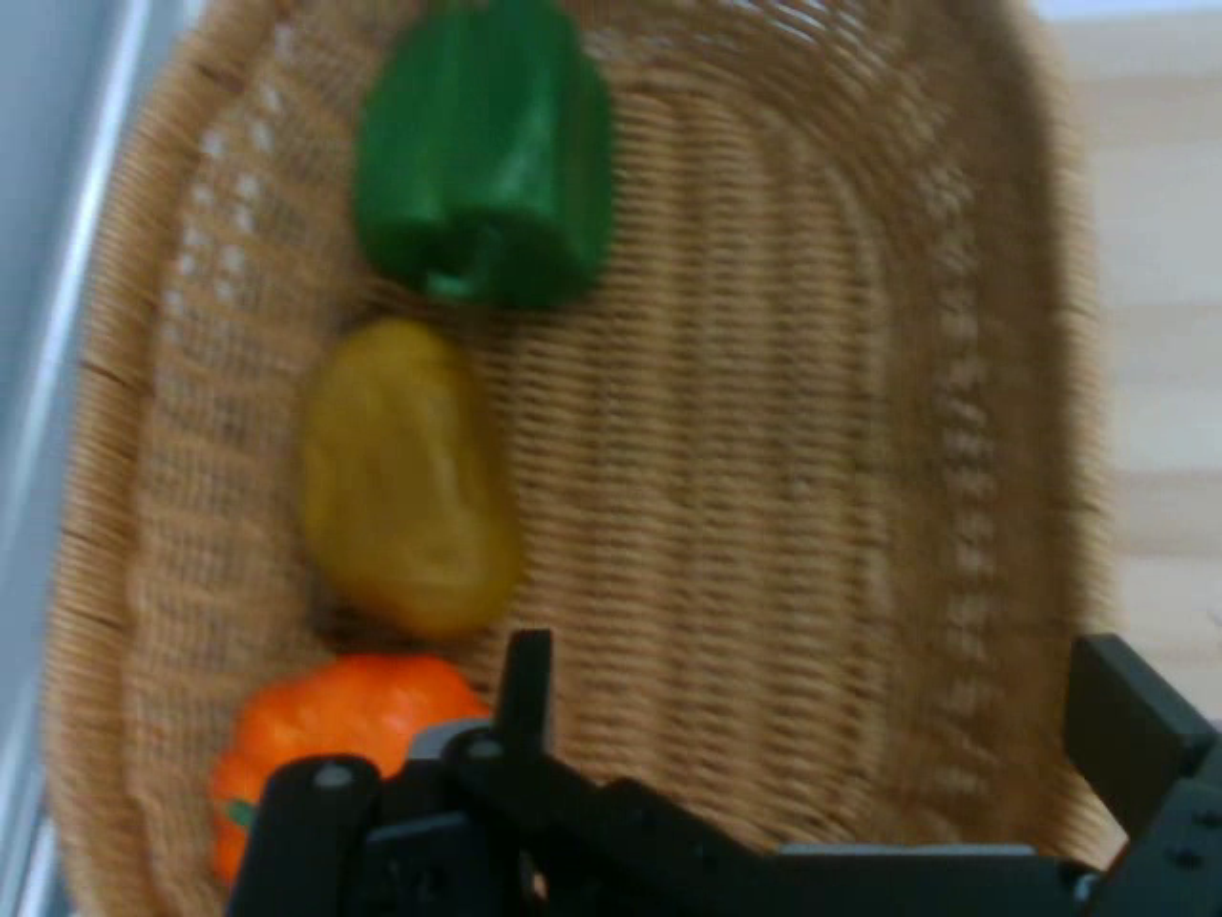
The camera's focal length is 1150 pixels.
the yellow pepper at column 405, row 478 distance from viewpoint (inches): 12.4
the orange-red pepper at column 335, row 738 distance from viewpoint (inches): 12.2
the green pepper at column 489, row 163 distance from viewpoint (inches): 12.3
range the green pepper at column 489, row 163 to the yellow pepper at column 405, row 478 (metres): 0.089
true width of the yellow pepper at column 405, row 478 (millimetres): 59
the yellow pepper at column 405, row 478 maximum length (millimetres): 94
